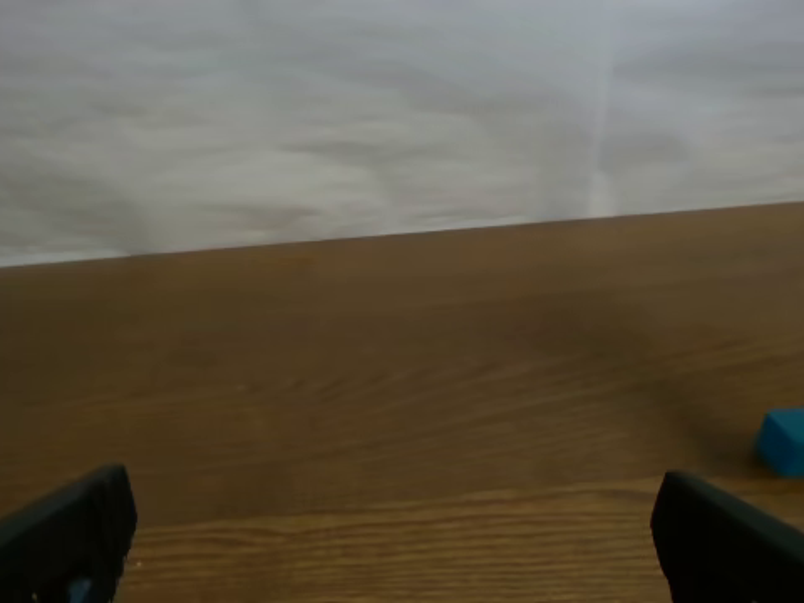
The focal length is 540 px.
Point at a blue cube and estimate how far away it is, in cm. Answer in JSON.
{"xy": [796, 439], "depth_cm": 29.5}
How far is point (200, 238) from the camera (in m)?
0.612
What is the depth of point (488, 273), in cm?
54.1
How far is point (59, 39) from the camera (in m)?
0.496
